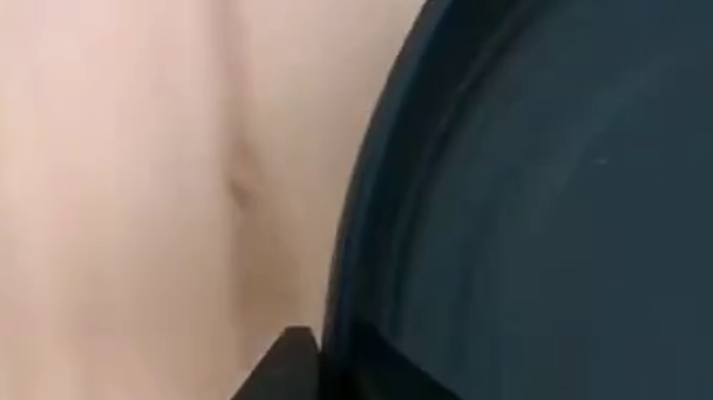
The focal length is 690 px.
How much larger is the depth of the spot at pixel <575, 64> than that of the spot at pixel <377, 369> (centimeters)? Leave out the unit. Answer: 4.0
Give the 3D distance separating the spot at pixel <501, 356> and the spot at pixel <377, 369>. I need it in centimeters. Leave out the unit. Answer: 4.6
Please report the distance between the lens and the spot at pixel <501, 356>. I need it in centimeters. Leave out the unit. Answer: 12.6
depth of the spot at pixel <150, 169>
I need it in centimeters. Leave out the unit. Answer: 14.6
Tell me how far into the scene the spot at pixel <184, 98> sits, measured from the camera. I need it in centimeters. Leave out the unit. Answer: 14.6
